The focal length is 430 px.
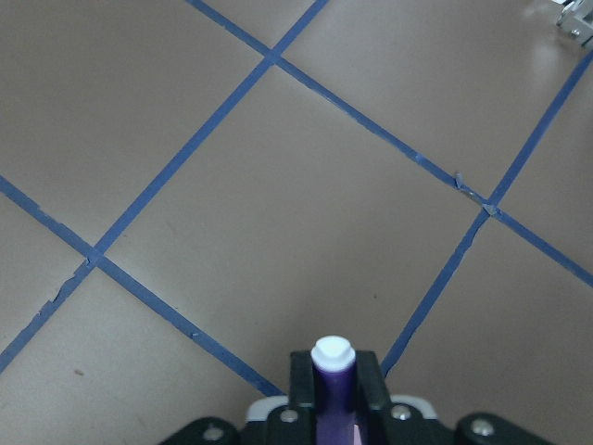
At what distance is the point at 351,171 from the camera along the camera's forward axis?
0.364m

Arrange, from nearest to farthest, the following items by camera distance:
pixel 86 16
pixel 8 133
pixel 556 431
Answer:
pixel 556 431
pixel 8 133
pixel 86 16

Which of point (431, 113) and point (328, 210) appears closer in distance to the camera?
point (328, 210)

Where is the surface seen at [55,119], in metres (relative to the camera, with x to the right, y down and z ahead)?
(-0.202, -0.085, 0.352)

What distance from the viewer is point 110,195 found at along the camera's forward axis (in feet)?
1.112

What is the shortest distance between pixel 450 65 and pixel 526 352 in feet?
0.855

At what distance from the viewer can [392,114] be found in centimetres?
38.2

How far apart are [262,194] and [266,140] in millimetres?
48

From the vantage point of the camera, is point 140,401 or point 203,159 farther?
point 203,159

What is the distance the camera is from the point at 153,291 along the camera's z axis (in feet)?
1.057

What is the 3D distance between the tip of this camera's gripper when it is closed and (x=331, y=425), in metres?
0.017

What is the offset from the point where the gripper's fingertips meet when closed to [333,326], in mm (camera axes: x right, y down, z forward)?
(13, 22, 167)

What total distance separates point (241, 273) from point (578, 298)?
0.277m

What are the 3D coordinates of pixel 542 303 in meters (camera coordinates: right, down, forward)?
(0.197, 0.067, 0.348)

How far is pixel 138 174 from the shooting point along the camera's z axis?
13.61 inches

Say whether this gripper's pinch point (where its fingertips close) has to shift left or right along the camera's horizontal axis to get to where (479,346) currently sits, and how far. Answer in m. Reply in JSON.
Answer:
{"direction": "right", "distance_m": 0.128}

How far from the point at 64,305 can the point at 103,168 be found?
110 mm

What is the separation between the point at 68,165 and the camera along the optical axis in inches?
13.49

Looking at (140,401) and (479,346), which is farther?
(479,346)

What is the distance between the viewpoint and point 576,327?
0.345 m

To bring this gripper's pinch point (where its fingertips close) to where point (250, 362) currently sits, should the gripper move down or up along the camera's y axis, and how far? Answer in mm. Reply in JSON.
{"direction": "down", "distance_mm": 45}

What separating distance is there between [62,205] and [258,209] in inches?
6.00

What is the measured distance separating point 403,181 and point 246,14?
0.692 ft

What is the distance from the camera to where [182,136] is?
14.10 inches

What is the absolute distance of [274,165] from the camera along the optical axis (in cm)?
35.9

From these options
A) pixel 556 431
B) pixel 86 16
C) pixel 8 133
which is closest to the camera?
pixel 556 431

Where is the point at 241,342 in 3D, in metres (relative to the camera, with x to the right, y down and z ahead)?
(-0.044, 0.090, 0.318)
